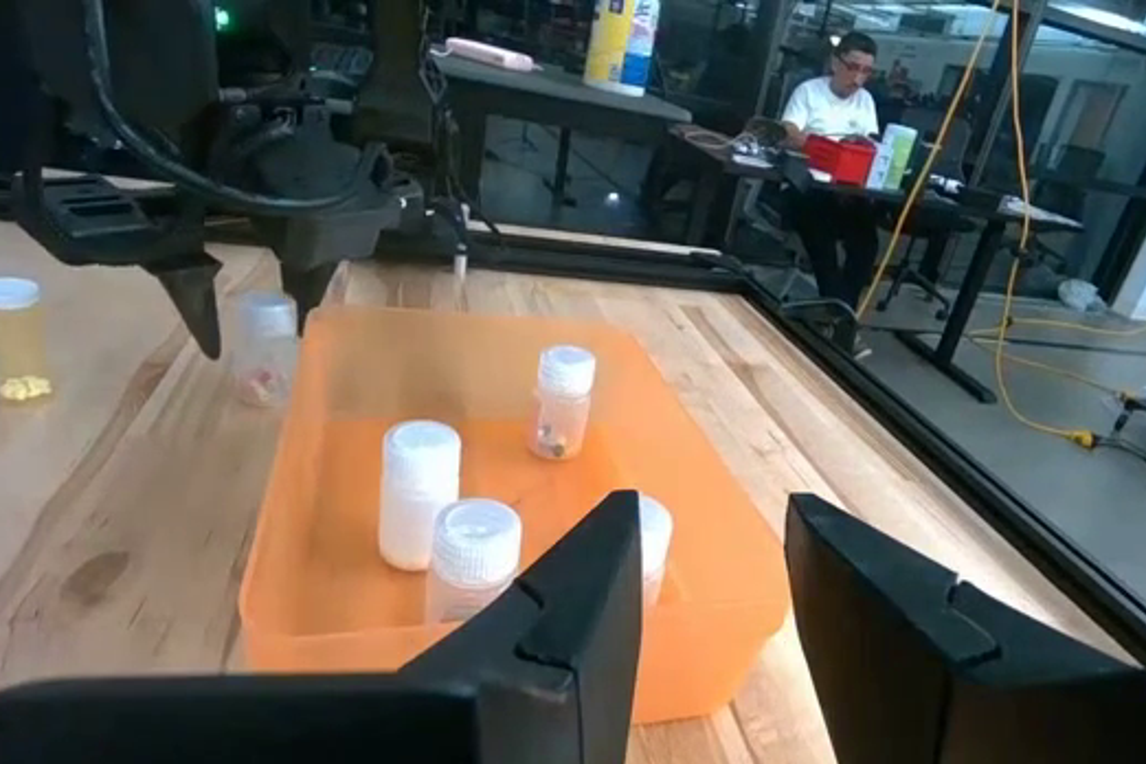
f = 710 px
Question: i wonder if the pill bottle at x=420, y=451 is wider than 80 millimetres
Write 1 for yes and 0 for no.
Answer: 0

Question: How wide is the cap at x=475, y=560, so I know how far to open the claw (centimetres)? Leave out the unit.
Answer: 3.0

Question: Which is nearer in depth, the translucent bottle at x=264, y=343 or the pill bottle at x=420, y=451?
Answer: pill bottle

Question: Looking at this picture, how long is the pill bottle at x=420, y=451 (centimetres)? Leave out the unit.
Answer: 6.7

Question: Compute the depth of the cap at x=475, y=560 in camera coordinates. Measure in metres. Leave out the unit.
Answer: 0.249

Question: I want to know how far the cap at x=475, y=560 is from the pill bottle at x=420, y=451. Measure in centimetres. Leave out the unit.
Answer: 6.7

